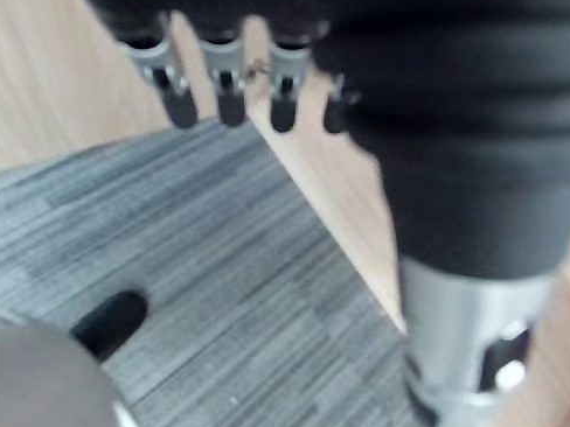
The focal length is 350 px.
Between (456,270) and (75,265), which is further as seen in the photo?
(75,265)

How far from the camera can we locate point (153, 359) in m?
0.540

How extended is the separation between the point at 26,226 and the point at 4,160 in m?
0.116

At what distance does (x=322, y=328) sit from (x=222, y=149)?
364mm

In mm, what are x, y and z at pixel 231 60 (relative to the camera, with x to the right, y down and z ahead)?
(-20, -58, 131)

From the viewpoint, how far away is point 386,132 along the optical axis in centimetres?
5.2

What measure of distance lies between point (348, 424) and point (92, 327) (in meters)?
0.437

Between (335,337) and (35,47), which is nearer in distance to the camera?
(35,47)

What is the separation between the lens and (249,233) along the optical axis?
620 millimetres

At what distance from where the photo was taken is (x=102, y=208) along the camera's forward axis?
1.817 ft

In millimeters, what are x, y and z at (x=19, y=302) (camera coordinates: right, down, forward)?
(-371, 124, 500)

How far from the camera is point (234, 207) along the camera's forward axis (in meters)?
0.620

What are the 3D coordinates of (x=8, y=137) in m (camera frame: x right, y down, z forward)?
(-0.312, -0.087, 0.397)

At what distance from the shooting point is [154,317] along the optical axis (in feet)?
1.804

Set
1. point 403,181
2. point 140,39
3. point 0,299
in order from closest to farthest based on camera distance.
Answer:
point 403,181 → point 140,39 → point 0,299

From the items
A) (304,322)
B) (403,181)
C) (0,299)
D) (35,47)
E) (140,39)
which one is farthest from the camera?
(304,322)

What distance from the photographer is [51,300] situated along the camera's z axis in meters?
0.513

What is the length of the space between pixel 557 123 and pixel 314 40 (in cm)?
3.8

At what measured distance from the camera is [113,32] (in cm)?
9.9

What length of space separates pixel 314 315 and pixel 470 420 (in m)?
0.575

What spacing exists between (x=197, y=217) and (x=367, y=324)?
362 millimetres

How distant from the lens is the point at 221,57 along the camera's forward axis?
5.01 inches
